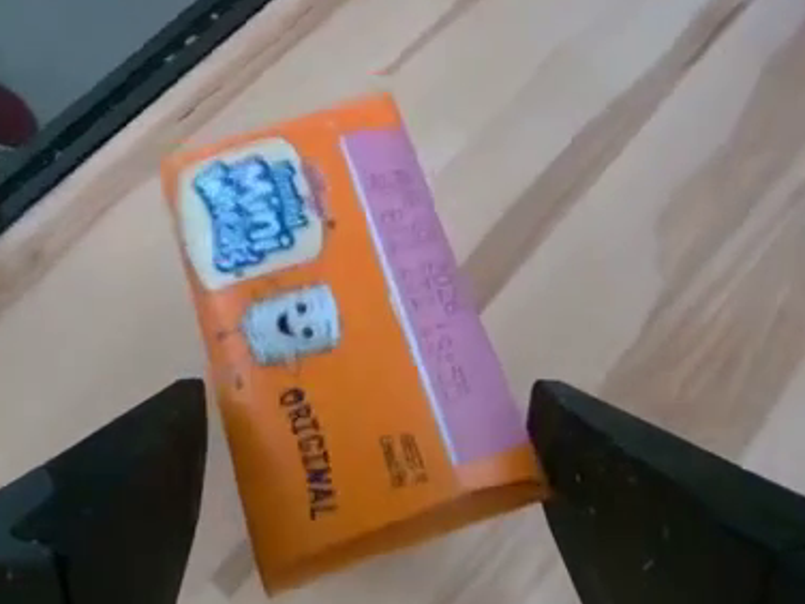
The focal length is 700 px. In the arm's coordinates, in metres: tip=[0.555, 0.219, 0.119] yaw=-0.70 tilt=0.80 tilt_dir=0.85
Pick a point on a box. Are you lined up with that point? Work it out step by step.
Box: pixel (339, 333)
Spot straight below the gripper: (372, 410)
Gap right in the picture ~ -0.006 m
Gap up in the picture ~ 0.008 m
Picture right, in the arm's axes = (cos(yaw), sin(yaw)) = (cos(-0.70), sin(-0.70)) = (0.765, -0.644)
Picture up, in the arm's axes = (-sin(yaw), cos(yaw)) = (0.644, 0.765)
Move = gap right * picture right + gap up * picture up = -0.006 * (0.765, -0.644) + 0.008 * (0.644, 0.765) = (0.001, 0.010) m
New position = tip + move = (0.555, 0.219) + (0.001, 0.010) = (0.556, 0.229) m
Length of the move = sqrt(0.001**2 + 0.010**2) = 0.010 m
Lined up (within 0.02 m)? 0.010 < 0.02, so yes
